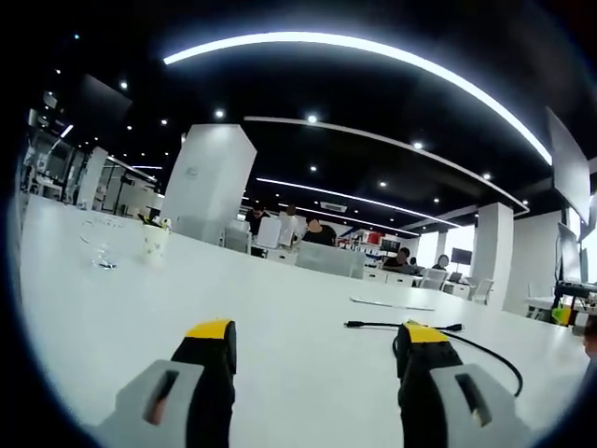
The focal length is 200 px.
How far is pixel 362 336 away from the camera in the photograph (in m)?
0.283

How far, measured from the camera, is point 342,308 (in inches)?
17.43

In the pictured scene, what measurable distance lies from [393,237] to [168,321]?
234.87 inches

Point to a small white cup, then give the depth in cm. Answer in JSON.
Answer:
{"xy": [155, 241], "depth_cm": 33.5}

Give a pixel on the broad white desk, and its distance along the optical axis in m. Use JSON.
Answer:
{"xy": [280, 308], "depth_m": 0.351}

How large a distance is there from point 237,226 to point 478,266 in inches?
192.26

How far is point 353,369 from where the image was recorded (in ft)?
0.586

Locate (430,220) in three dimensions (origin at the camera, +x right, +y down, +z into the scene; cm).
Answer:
(363.4, -26.6, 532.3)

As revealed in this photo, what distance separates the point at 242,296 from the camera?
1.195 ft

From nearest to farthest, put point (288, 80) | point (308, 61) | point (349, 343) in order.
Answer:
1. point (349, 343)
2. point (308, 61)
3. point (288, 80)

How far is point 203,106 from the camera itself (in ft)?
8.657

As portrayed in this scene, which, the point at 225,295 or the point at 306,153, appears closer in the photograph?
the point at 225,295

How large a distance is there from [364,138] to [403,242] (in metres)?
3.622

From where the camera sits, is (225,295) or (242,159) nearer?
(225,295)

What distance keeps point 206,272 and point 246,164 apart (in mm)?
3393

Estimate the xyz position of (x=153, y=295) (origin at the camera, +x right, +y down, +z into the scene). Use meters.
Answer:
(-0.242, 0.100, 0.211)

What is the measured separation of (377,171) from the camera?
4074mm

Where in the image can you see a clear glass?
(99, 245)

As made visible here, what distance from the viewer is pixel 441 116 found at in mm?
1942

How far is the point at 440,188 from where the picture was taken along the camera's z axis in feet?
12.654
